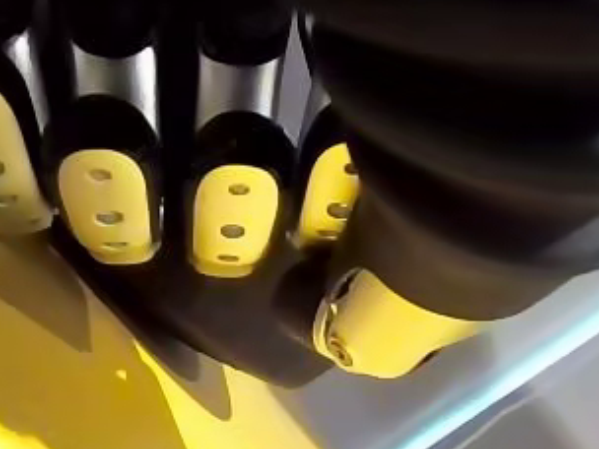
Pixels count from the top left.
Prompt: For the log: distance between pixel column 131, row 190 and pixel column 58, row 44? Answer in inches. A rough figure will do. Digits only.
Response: 1

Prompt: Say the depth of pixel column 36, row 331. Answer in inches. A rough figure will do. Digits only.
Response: 5

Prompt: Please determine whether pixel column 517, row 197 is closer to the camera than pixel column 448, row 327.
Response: Yes.

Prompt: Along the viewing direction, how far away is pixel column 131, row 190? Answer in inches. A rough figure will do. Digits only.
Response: 4

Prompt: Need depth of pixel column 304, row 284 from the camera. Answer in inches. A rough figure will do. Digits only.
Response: 5

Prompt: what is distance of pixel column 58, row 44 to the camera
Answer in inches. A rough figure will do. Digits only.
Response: 4

